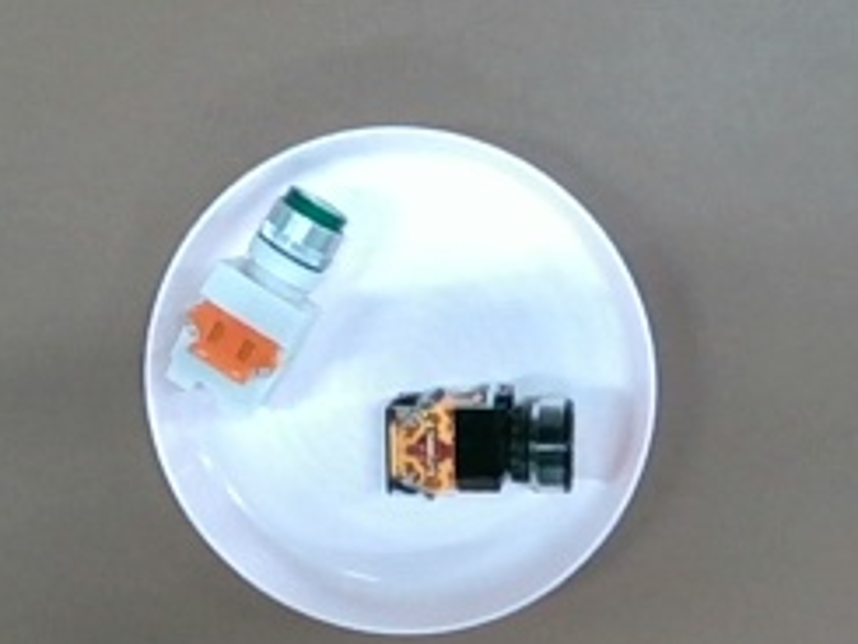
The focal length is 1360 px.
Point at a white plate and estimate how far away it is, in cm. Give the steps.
Position in the image: (471, 274)
Edges: (218, 198), (582, 562)
Size in pixels = √((582 - 218)² + (562 - 198)²) = 515 px
Real size ≈ 18.6 cm
Distance = focal length · real size / size in pixels = 1360 · 18.6 / 515 = 49.1 cm
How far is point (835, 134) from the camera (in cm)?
48.4
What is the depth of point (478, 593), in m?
0.516
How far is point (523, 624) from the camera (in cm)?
52.8
